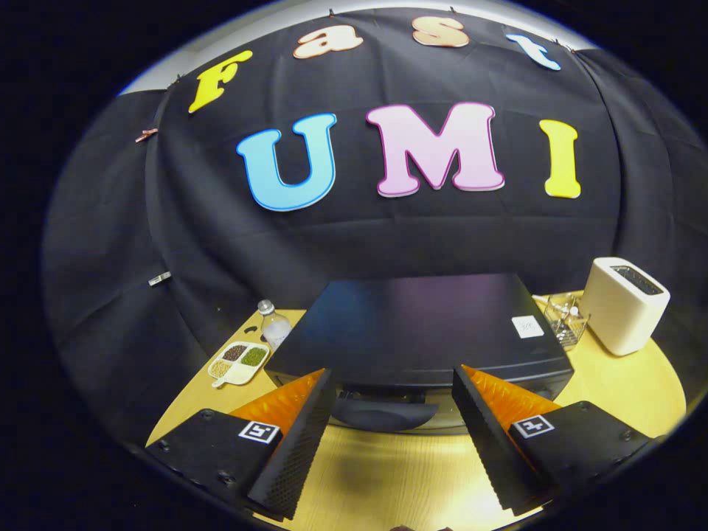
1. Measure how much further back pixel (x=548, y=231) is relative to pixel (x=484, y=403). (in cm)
51.6
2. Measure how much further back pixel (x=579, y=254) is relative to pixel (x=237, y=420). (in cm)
52.9
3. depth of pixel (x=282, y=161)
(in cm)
68.6
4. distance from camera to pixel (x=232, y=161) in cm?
69.8
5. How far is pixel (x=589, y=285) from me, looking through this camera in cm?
34.6
